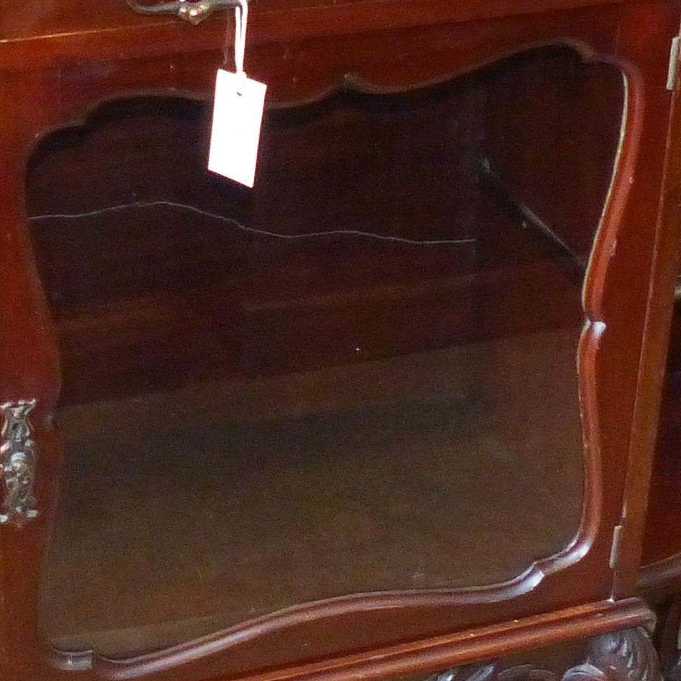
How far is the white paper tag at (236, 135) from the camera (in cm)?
89.8
